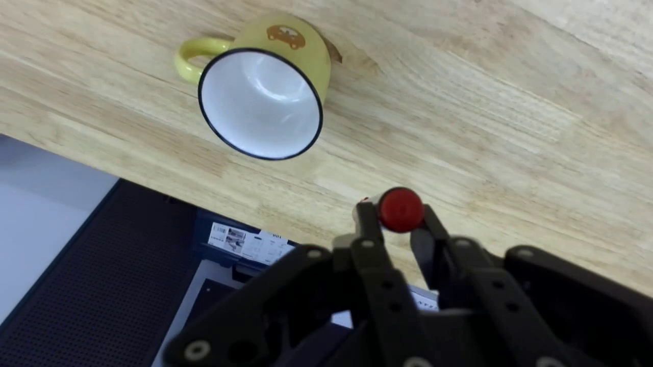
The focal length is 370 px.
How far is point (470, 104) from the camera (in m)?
0.35
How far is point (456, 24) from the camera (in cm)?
30.5
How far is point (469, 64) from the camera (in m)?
0.33
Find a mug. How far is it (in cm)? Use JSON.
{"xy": [261, 83], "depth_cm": 35.5}
